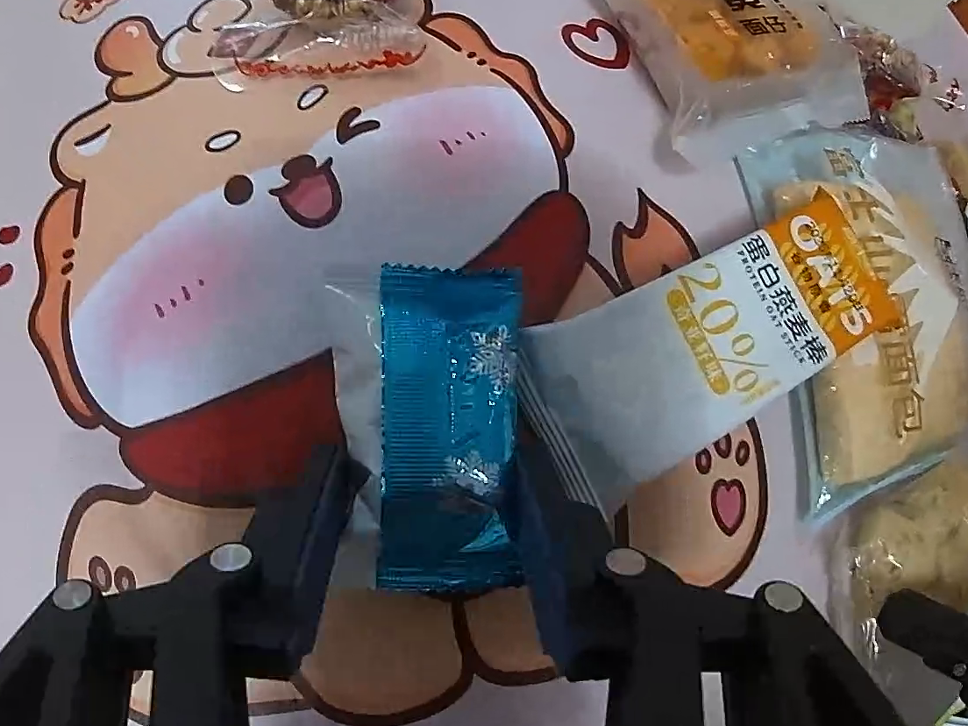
If you read the image row by row starting at the top edge, which of the blue foil snack packet at (449, 421) or the orange biscuit pack comes up first? Return JSON. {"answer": "the orange biscuit pack"}
Turn the photo upside down with a half-turn. Is the blue foil snack packet at (449, 421) then to the right or left of the orange biscuit pack? Return JSON. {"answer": "right"}
If the aim is to nudge the blue foil snack packet at (449, 421) so it ends up nearer the orange biscuit pack, should the gripper contact the blue foil snack packet at (449, 421) on its right or left side from the camera's perspective? Return JSON. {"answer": "left"}
With image rows numbered from the top starting at zero, is the row number of the blue foil snack packet at (449, 421) larger than that of the orange biscuit pack? Return JSON. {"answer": "yes"}
